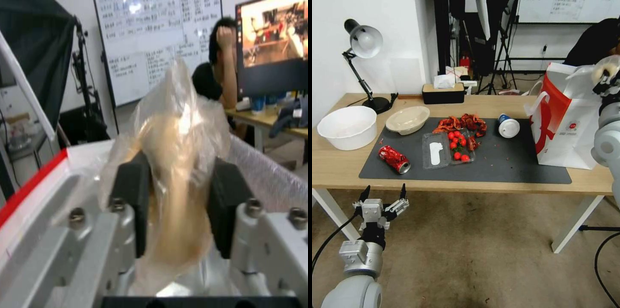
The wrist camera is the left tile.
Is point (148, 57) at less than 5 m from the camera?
yep
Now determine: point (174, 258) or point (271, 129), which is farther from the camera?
Between point (174, 258) and point (271, 129), the greater distance from the camera belongs to point (271, 129).
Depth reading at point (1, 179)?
The distance from the camera to point (1, 179) comes out to 1.080 m.
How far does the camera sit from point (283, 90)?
Measured from the camera, point (283, 90) is 1.061 m away.
